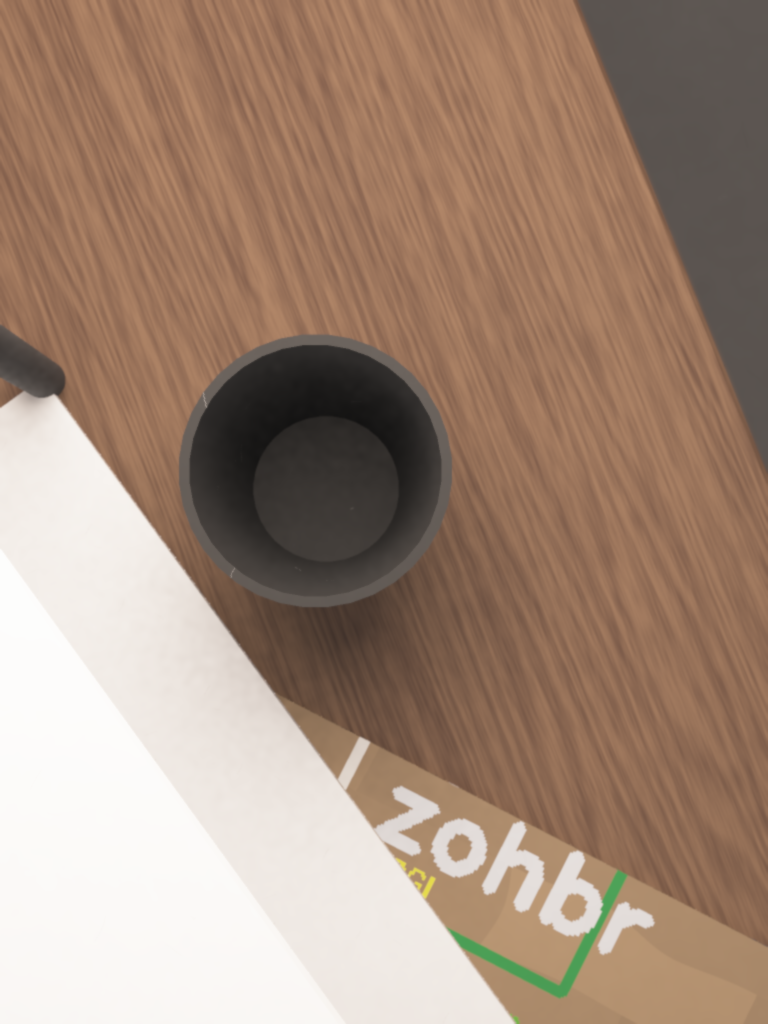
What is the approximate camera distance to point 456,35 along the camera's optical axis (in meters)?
0.639

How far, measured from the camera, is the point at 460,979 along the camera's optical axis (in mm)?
615

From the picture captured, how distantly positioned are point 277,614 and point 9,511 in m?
0.094

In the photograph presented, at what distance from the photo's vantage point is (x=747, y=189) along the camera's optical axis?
1488 millimetres

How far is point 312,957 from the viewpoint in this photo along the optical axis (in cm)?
61.6

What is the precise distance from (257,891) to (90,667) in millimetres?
91

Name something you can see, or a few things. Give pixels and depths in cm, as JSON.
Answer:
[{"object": "cup", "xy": [315, 470], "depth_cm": 62.8}]

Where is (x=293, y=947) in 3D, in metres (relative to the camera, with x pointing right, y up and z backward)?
(-0.029, -0.141, -0.616)

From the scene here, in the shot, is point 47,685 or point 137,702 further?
point 137,702

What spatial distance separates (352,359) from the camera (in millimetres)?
547

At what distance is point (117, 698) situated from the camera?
61.9cm

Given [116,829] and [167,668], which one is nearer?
[116,829]

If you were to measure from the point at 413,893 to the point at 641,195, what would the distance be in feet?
0.797

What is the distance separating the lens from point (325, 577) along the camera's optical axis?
58.0 cm

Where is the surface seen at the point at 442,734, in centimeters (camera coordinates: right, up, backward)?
(1.9, -7.4, -62.8)

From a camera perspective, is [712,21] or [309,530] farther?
[712,21]

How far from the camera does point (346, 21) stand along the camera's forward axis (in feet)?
2.096

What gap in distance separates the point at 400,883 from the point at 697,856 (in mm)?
99
